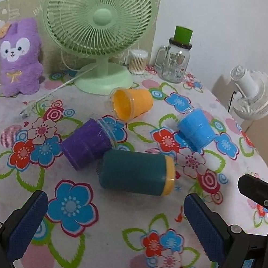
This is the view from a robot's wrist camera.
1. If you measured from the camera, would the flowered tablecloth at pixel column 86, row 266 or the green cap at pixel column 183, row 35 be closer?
The flowered tablecloth.
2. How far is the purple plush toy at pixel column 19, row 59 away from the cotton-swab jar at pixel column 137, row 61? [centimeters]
35.1 centimeters.
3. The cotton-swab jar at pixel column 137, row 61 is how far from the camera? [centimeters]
47.4 centimeters.
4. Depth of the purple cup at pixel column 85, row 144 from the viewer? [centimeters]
25.3 centimeters.
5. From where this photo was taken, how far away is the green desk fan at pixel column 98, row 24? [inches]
9.4 inches.
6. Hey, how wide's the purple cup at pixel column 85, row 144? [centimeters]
7.3 centimeters.
